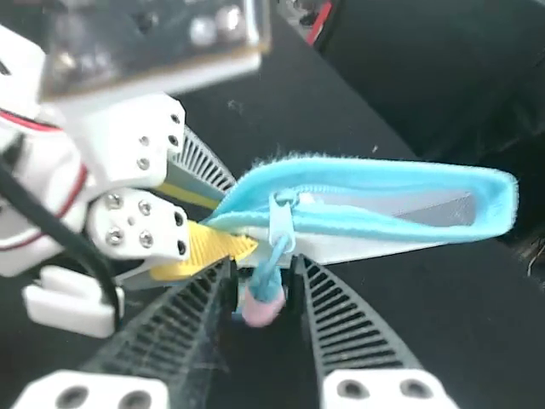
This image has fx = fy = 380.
Judging by depth only, is the surface at 455,51 nearer to the viewer than the surface at 513,272?
No
Judging by depth only, is the surface at 341,149 nearer to the viewer than the surface at 58,314?
No
Judging by depth only, is the surface at 429,32 nearer to the viewer than the surface at 490,285?
No
Find the distance between the surface at 517,41 and the camera. A rough figure will do.
Depth: 58 centimetres.
need distance the surface at 517,41 to the surface at 490,285
A rough figure will do.
Around 41 centimetres, point to point.
How distant is the surface at 513,272 from the surface at 429,32? A rough figure will do.
roughly 44 centimetres
Calculate the distance from the surface at 455,51 to the surface at 341,149. A rough figure will do.
That's roughly 37 centimetres.
